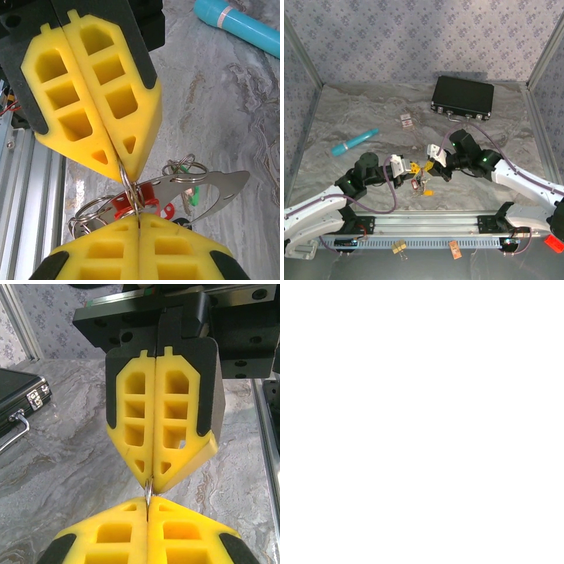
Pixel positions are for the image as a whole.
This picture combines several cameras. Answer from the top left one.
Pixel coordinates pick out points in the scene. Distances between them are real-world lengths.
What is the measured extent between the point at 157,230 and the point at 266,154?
267 mm

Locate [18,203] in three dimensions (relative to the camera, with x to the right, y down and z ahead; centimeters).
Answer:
(-15.7, 8.3, 29.0)

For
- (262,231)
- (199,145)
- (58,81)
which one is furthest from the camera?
(199,145)

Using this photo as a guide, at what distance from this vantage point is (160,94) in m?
0.086

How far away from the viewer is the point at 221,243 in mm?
244

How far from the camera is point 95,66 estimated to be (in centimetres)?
8.2

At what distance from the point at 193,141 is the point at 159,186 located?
0.198 m

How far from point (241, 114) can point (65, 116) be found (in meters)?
0.301

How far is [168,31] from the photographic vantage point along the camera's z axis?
442 millimetres

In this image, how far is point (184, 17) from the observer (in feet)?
1.513

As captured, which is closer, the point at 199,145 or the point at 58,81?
the point at 58,81

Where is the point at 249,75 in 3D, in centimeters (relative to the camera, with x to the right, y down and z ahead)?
(17.5, -10.4, 36.5)

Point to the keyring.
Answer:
(130,188)

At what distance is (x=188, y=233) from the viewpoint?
0.242 ft

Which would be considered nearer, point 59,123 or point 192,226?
point 59,123

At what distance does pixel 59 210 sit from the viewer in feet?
0.923

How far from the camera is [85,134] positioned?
0.313 feet

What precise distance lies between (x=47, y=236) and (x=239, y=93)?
330 millimetres
